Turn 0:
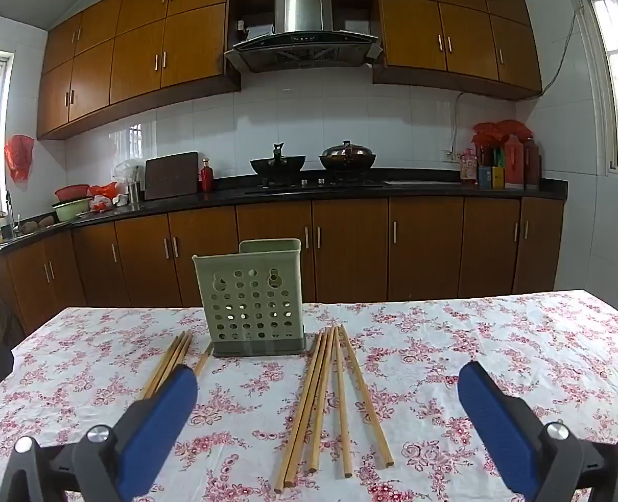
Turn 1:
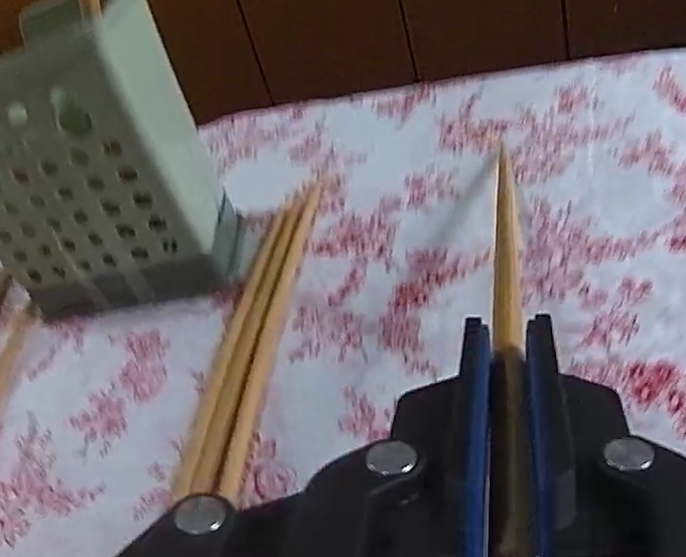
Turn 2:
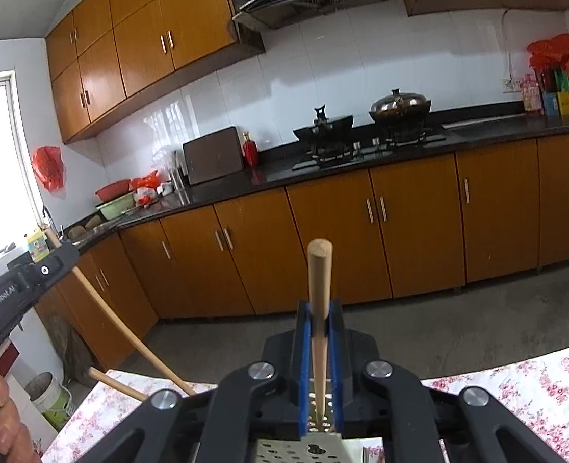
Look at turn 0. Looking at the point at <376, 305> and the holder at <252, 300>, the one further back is the point at <376, 305>.
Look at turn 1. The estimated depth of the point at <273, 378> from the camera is 0.25 m.
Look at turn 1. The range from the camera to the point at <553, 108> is 0.32 m.
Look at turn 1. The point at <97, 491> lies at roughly 0.23 m from the camera.
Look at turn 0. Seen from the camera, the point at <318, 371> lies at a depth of 0.35 m.
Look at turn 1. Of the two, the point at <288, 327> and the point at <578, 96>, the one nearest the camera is the point at <288, 327>.
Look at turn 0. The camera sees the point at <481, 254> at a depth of 1.53 m.
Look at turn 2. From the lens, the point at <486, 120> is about 1.41 m away.
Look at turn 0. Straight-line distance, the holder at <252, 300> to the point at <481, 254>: 1.53 m.
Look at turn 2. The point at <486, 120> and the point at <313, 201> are 1.11 m apart.
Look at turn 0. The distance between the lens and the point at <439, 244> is 1.53 m.
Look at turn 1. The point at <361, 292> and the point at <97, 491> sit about 0.15 m from each other.
